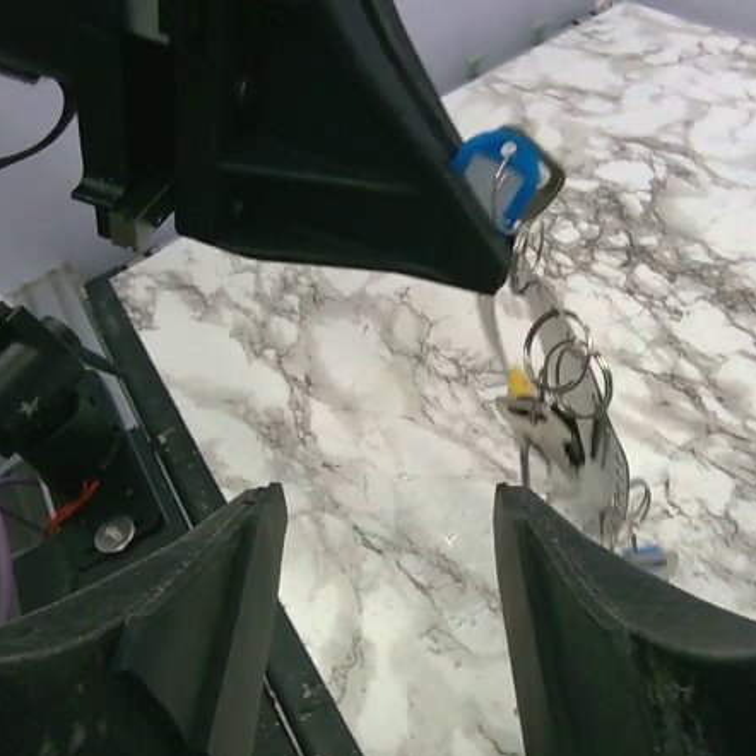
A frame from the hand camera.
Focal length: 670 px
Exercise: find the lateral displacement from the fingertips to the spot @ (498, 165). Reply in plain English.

The lateral shift required before the jaws line up with the spot @ (498, 165) is 2.8 cm right.

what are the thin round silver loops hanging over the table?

They look like metal key rings.

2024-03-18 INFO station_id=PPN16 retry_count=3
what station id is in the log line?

PPN16

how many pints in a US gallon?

8 pints

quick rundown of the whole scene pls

A black robot arm reaches in from the top left, with a bunch of rings and small metal and coloured items dangling by its tip. Below is a white marble-patterned surface with grey veins, and two dark gripper fingers show at the bottom. Some black hardware and wires are visible on the left.

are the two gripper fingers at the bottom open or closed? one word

Open

